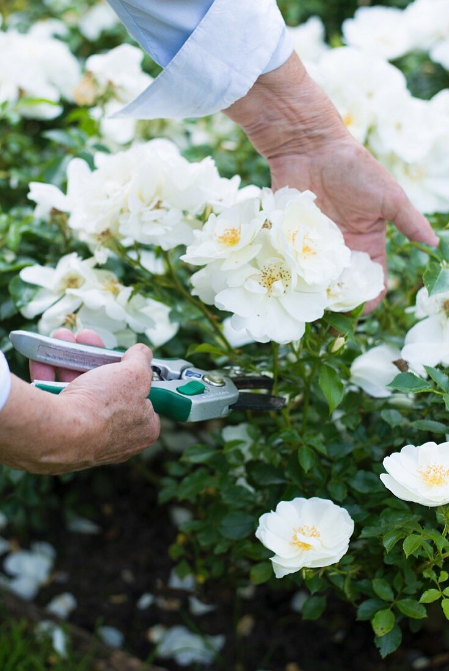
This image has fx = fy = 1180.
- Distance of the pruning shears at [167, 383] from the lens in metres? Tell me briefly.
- It's roughly 0.871 m from the lens.
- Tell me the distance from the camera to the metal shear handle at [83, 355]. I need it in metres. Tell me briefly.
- It's about 0.877 m away.
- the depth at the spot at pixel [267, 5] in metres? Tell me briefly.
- It's roughly 0.894 m from the lens.
